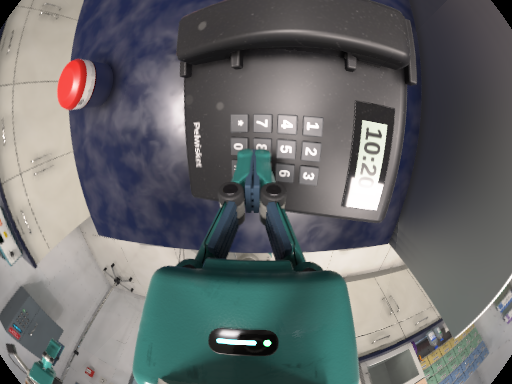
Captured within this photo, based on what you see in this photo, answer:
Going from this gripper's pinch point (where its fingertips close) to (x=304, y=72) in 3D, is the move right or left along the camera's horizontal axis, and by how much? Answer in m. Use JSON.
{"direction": "right", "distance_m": 0.039}

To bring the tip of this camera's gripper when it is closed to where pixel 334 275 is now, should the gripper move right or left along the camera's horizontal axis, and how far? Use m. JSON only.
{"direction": "right", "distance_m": 0.028}

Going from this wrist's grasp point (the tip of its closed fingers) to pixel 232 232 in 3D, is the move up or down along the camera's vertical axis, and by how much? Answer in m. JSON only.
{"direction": "down", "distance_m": 0.037}

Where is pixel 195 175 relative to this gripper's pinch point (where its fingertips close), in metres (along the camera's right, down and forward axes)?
(-0.060, -0.002, 0.045)

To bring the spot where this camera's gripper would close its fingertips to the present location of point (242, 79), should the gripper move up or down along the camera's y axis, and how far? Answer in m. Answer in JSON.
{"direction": "up", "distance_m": 0.078}

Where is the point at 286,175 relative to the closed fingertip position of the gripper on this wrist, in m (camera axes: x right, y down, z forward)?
(0.027, 0.001, 0.014)

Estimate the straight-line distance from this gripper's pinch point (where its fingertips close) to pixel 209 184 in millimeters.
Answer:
63

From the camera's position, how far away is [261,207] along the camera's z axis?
0.351 feet

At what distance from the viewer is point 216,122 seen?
0.500ft

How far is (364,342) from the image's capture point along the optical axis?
800mm

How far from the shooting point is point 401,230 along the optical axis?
8.60 inches

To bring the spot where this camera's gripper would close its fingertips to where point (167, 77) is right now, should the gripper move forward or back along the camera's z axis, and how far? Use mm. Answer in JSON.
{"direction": "forward", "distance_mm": 22}

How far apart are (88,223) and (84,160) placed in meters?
1.860

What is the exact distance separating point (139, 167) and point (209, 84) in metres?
0.138

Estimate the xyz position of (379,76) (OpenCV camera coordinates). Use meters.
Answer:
(0.095, -0.089, 0.098)

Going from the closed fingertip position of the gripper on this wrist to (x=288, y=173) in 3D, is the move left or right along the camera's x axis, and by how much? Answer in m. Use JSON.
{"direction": "right", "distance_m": 0.028}

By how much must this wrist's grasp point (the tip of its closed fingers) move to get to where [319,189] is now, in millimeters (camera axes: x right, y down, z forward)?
(55, 13, 13)

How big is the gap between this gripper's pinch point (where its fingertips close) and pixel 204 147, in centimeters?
6.2

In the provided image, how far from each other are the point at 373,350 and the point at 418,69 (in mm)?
1492

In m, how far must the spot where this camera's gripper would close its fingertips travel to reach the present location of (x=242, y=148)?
0.028
